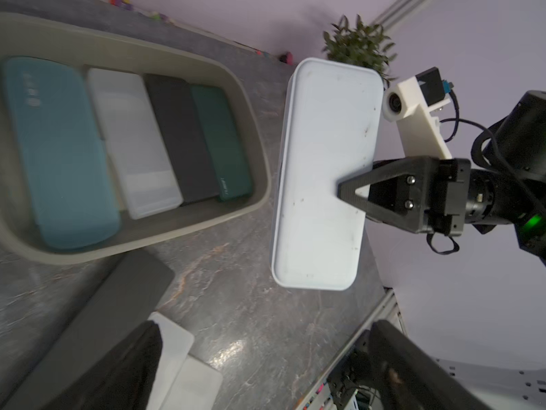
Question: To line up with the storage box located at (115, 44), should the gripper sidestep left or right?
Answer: Left.

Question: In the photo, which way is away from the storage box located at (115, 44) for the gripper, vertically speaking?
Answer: Down.

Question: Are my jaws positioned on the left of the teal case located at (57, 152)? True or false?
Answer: False.

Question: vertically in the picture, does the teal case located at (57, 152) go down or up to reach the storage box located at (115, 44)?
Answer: Up.

